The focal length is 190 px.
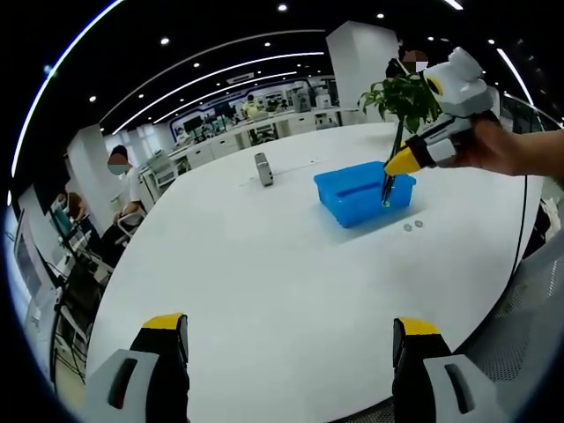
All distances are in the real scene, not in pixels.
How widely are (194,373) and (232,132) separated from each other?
2.661 meters

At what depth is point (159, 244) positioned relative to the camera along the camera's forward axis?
1.271 ft

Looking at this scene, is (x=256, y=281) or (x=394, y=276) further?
(x=256, y=281)

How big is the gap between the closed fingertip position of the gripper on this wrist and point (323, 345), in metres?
0.085

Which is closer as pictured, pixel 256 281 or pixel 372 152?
pixel 256 281

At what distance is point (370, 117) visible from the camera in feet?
7.608

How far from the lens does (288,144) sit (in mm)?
834

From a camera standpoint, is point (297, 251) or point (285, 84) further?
point (285, 84)

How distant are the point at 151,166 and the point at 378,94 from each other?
2.876 m

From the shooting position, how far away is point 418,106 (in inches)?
17.23

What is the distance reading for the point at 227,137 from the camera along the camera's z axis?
221.5 centimetres

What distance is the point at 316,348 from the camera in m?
0.162

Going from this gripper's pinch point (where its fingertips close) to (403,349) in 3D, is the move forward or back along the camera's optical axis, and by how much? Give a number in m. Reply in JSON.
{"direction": "back", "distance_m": 0.055}

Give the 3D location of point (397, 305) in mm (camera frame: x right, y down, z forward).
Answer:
(121, 89, 174)

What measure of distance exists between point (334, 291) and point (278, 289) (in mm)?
71

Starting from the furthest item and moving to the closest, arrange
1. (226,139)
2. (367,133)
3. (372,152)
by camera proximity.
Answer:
(226,139)
(367,133)
(372,152)

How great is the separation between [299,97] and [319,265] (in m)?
3.212

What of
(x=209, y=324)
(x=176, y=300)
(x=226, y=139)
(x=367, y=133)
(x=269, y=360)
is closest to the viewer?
(x=269, y=360)

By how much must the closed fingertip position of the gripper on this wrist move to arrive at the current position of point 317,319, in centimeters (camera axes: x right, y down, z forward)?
(2.5, 4.4, 7.3)

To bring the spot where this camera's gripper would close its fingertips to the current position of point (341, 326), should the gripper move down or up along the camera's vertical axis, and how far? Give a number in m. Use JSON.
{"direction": "down", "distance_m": 0.048}

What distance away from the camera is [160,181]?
222.9cm

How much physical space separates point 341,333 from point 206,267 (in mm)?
238

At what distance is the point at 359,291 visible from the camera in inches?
8.02

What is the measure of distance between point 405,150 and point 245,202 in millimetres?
367

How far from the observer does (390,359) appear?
129 millimetres

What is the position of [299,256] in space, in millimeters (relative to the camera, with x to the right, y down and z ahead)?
(11, 42, 270)

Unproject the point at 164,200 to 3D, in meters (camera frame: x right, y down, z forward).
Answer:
(-0.549, -0.119, 0.656)
